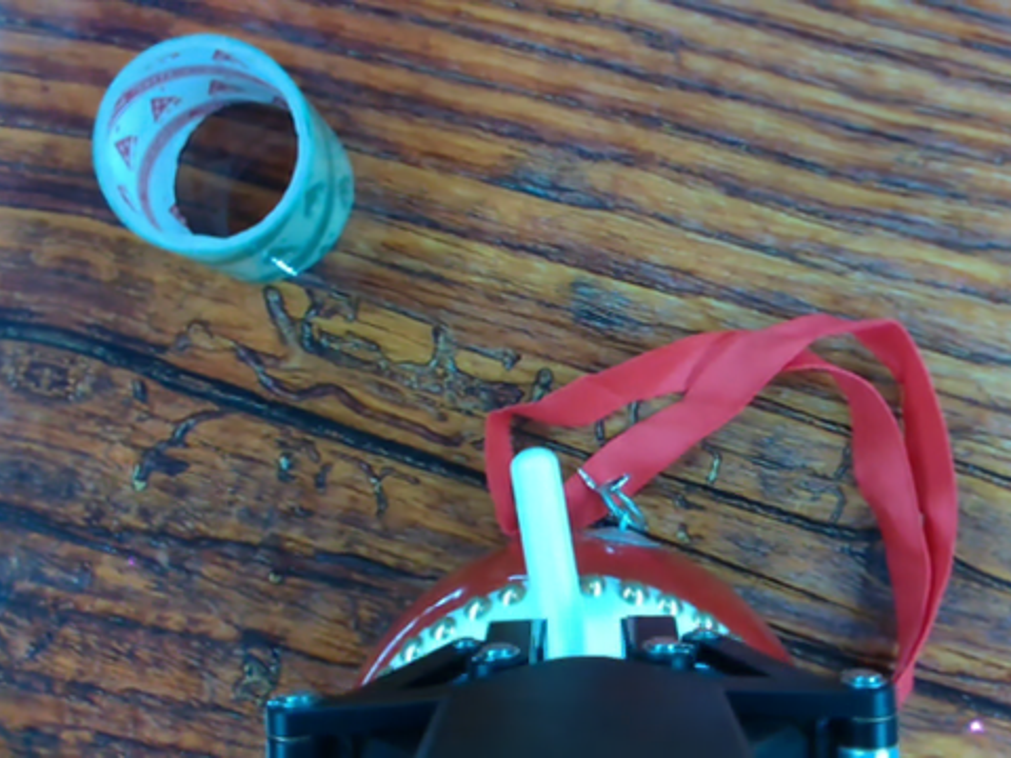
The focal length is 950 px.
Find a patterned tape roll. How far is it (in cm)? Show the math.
Position in the image: (196, 74)
Edges: (188, 256), (265, 55)
Span in the image = √((265 - 188)² + (256 - 55)²) = 215 px
Actual span ≈ 8.5 cm
Depth = focal length · actual span / span in the image = 950 · 8.5 / 215 = 37.6 cm
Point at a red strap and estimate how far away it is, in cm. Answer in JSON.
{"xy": [717, 367], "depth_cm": 41.6}
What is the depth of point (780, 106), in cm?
43.3
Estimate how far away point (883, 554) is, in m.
0.422
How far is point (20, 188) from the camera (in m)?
0.437
